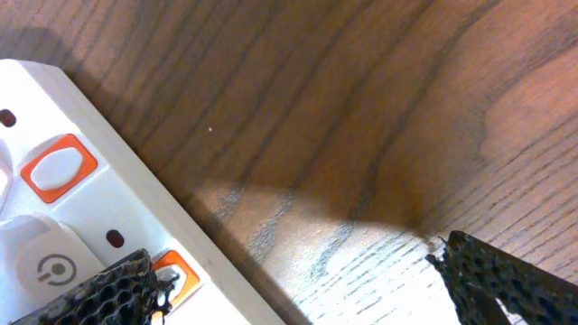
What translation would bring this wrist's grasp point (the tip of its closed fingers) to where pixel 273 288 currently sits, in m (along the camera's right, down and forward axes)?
(-0.005, 0.018, 0.026)

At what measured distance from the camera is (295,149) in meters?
0.110

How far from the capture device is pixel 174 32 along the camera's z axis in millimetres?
110

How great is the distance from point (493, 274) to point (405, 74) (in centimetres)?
6.7

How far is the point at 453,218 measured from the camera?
0.105 m

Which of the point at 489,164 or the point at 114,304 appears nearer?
the point at 114,304

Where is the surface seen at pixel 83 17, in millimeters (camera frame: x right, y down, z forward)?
(-80, -57, 115)

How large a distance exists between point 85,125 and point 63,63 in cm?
3.6

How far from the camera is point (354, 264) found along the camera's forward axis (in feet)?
0.373

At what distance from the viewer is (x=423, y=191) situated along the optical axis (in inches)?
4.14

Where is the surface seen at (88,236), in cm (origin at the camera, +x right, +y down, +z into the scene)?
(-6.8, 2.6, 9.9)

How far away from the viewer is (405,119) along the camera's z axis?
102 mm

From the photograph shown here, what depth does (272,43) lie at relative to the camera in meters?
0.105

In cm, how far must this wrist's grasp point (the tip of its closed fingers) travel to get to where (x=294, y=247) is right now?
2.2

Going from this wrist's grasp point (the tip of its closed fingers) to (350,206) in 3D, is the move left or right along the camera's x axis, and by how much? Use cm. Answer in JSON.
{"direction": "right", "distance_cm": 2.4}

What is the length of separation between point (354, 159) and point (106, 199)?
0.291 feet

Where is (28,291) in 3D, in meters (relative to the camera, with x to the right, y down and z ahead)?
(-0.063, 0.032, 0.071)

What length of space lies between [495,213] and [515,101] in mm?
39

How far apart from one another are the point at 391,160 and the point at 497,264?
44 mm

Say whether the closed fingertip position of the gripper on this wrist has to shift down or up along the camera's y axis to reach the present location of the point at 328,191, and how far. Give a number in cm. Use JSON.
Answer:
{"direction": "up", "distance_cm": 2.3}

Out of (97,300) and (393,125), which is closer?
(97,300)

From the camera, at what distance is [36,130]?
0.326 ft

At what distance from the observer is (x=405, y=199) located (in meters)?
0.107
